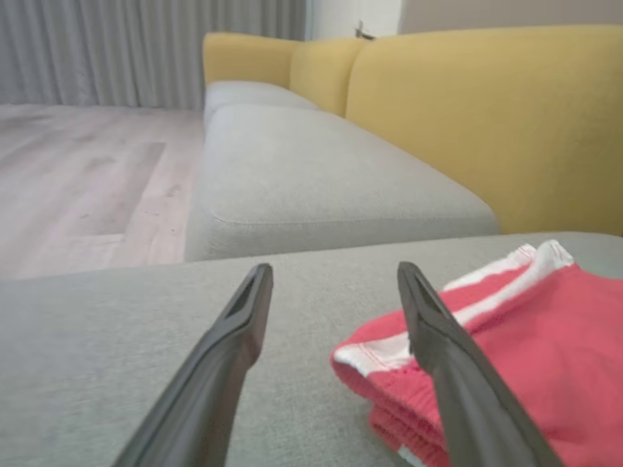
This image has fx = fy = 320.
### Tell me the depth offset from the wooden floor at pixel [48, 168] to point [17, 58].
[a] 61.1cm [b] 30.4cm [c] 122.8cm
c

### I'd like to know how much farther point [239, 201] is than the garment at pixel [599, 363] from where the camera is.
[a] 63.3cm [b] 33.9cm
b

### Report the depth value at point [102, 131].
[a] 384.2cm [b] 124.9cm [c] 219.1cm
c

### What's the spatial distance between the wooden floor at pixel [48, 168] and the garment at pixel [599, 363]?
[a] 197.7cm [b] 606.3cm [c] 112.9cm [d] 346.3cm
a

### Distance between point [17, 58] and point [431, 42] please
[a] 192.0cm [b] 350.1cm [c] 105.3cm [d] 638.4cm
b

